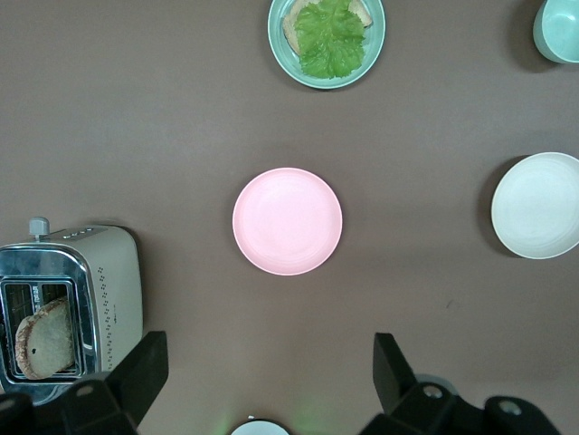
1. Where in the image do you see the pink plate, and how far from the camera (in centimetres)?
(289,221), 65.5 centimeters
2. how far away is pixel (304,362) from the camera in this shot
About 70.6 centimeters
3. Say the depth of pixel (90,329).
About 50.7 centimeters
